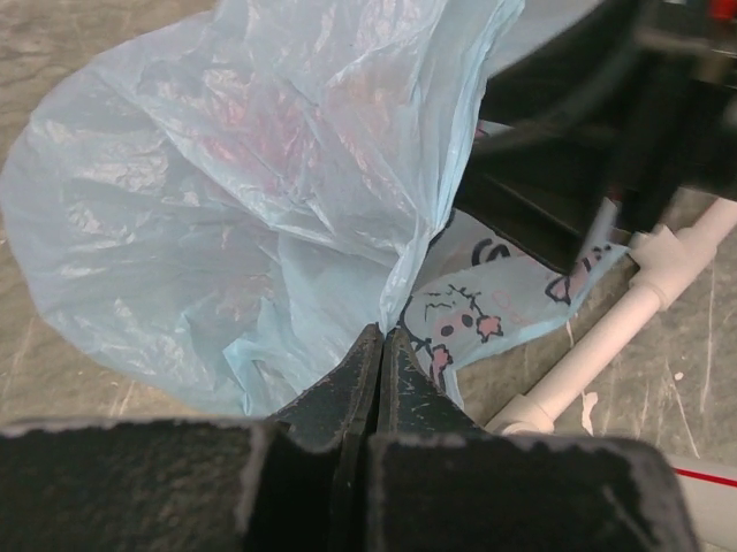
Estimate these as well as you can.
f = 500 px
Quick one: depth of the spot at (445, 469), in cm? About 3.2 cm
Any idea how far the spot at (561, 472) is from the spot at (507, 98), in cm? About 23.8 cm
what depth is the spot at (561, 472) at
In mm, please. About 31 mm
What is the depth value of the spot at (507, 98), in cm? About 24.0 cm
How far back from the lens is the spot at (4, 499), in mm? About 33 mm
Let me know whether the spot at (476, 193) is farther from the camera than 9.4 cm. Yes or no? Yes
